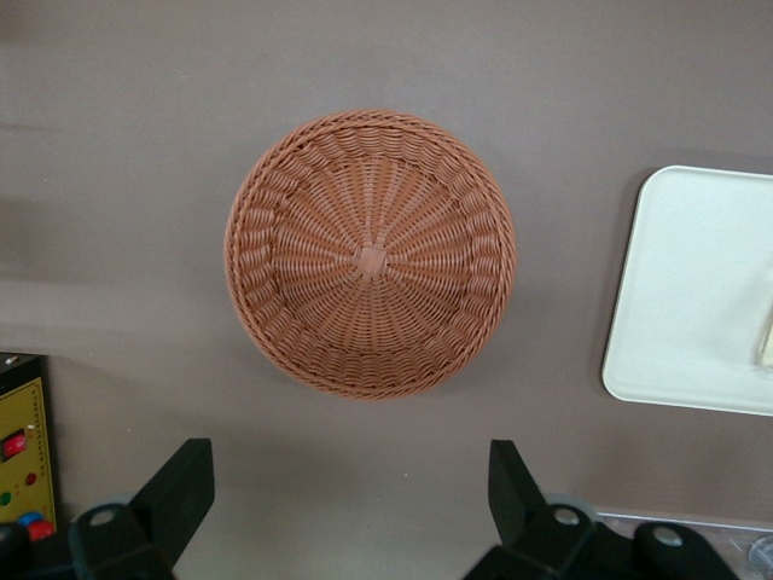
| jaw tips to the reddish-brown wicker basket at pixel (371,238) forward along the gripper's pointing direction | 36.2 cm |
